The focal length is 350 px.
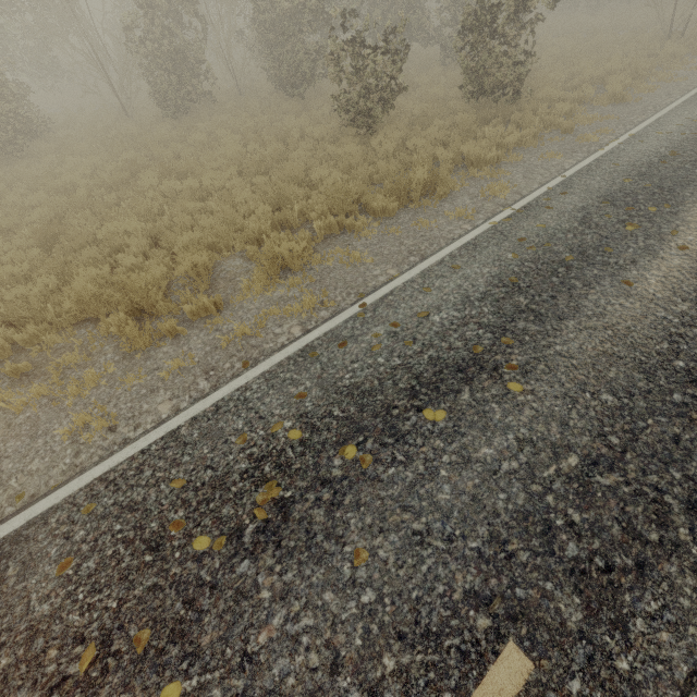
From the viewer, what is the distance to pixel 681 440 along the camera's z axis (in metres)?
3.12

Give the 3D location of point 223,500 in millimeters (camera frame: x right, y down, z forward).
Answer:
(-1171, 1427, 3273)

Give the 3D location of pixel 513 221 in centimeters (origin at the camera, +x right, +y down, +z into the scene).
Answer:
(299, -230, 632)

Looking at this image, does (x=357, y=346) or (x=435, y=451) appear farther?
(x=357, y=346)

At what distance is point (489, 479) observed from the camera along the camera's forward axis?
3.08 meters

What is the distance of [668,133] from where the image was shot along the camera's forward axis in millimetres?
8234

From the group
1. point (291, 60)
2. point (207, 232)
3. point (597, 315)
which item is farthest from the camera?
point (291, 60)

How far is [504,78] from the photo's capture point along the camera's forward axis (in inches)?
408

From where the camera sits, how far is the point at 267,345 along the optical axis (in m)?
4.98

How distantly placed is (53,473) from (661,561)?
5.76m

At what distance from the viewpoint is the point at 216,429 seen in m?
3.89

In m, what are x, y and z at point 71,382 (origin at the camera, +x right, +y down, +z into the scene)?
(-3.91, 0.48, 4.91)

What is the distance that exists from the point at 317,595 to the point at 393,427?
1.58 meters

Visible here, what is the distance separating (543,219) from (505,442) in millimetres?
4748

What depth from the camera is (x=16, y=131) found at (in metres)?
13.9

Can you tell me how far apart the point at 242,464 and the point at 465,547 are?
2.18m

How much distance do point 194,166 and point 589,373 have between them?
1084 centimetres

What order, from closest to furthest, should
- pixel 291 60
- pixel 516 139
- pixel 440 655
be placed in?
1. pixel 440 655
2. pixel 516 139
3. pixel 291 60

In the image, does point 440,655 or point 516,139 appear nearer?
point 440,655

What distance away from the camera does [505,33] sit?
390 inches

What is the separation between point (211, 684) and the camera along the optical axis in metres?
2.35

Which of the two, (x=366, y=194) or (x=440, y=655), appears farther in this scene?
(x=366, y=194)

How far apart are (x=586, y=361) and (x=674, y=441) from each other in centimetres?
105
